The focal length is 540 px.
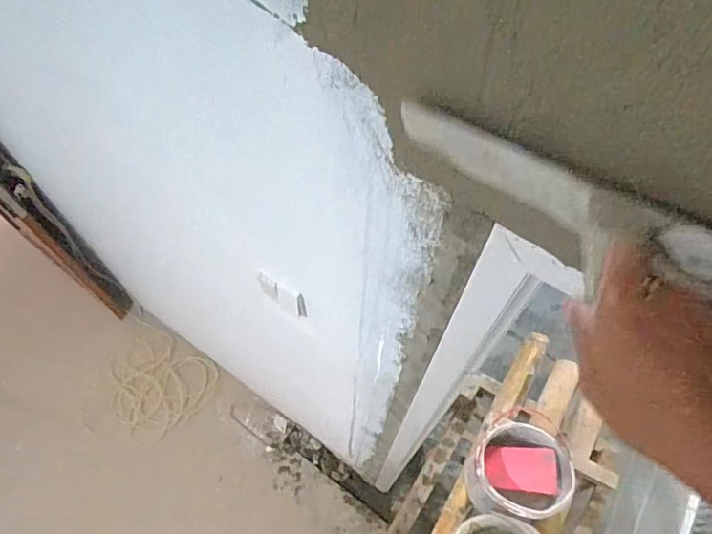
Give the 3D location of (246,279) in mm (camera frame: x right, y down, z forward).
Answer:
(-436, 50, 2099)

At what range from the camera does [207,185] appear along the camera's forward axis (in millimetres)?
1975

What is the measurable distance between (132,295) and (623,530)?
185.3 cm

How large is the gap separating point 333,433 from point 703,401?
199.3 centimetres

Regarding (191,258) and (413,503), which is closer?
(413,503)

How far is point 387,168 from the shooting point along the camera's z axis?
453mm

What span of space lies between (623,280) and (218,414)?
2.05 meters

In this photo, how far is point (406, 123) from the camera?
38.6 centimetres

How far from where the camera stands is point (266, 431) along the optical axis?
2.10m

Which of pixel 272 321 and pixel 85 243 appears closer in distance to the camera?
pixel 85 243

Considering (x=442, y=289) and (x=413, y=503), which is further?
(x=413, y=503)

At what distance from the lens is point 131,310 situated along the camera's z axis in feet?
7.17

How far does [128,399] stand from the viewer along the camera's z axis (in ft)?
6.88

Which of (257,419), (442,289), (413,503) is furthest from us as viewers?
(257,419)

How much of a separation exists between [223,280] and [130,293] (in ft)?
1.36

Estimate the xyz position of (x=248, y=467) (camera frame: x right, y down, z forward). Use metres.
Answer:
(-0.425, 0.797, 2.071)

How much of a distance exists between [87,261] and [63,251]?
110 mm

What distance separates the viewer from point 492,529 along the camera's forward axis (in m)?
1.06

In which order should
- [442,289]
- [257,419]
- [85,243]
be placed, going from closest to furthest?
[442,289], [85,243], [257,419]

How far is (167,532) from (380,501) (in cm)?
83.0

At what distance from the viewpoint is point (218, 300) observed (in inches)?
84.50

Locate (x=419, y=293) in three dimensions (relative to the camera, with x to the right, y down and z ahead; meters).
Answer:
(0.068, 0.030, 0.594)

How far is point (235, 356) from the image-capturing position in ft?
7.25
